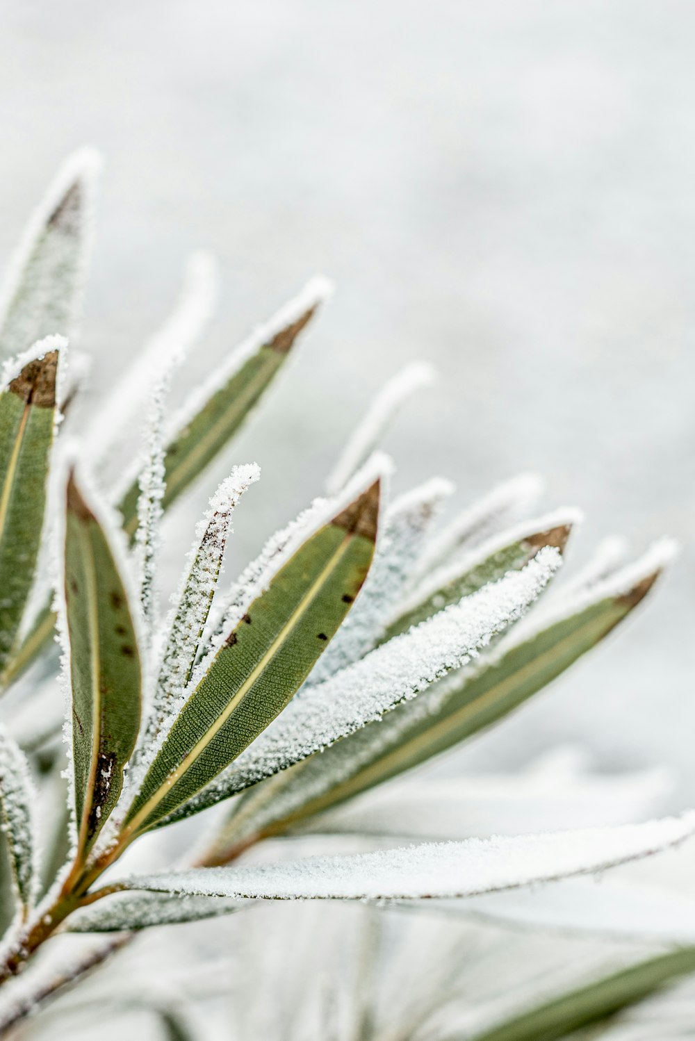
longest dimension the frost-covered leaf at pixel (x=450, y=702)
Answer in inches.
Answer: 3.9 inches
How far back from the lens is the frost-covered leaf at pixel (x=450, y=702), in inches?
Answer: 10.9 inches
